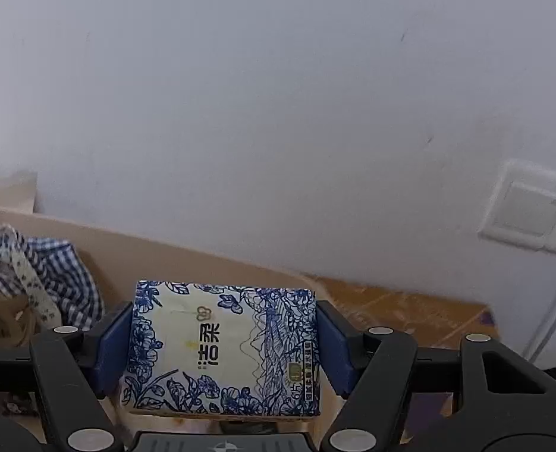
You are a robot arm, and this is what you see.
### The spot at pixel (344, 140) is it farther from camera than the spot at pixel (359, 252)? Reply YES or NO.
NO

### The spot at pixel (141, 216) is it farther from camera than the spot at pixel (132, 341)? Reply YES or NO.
YES

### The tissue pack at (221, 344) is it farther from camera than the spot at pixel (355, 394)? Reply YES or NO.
YES

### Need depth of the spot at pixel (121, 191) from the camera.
approx. 41.8 cm

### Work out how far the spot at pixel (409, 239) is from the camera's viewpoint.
approx. 41.7 cm

